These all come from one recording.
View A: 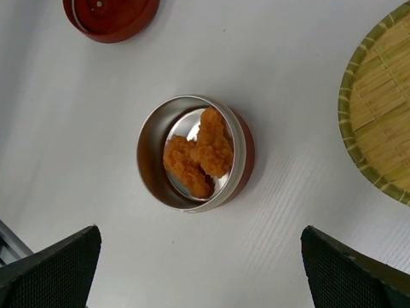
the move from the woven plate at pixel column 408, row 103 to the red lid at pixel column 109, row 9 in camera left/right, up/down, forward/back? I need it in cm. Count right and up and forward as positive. [-28.4, +14.0, +11.8]
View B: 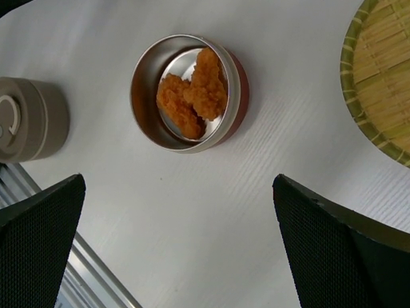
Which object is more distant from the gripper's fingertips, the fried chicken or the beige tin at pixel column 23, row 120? beige tin
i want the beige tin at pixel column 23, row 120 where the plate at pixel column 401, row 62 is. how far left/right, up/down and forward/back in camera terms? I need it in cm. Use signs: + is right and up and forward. [+37.8, +3.8, -15.2]
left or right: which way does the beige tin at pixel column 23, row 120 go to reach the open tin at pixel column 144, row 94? right
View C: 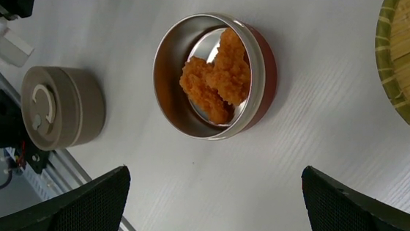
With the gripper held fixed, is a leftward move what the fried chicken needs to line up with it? no
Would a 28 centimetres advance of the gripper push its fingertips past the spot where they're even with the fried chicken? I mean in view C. yes
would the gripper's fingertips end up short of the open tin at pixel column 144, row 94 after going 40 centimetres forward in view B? no
